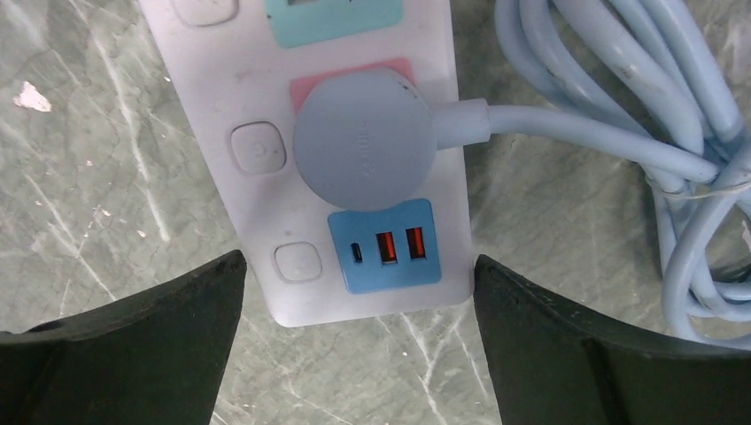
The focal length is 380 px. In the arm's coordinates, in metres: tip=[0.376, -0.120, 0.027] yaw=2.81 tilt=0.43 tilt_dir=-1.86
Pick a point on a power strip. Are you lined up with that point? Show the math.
Power strip: pixel (348, 265)
Spot straight below the gripper: (358, 259)
Gap right in the image ≈ -0.002 m
Gap up in the image ≈ 0.007 m
Image right, in the arm's axes = (cos(yaw), sin(yaw)) = (cos(2.81), sin(2.81)) = (-0.946, 0.326)
Image up, in the arm's axes = (-sin(yaw), cos(yaw)) = (-0.326, -0.946)
Move = gap right * image right + gap up * image up = -0.002 * (-0.946, 0.326) + 0.007 * (-0.326, -0.946) = (0.000, -0.007) m
Target = tip + move = (0.376, -0.120) + (0.000, -0.007) = (0.376, -0.127) m
Length of the move = sqrt(0.000^2 + (-0.007)^2) = 0.007 m
Lined up (within 0.02 m)? 0.007 < 0.02, so yes
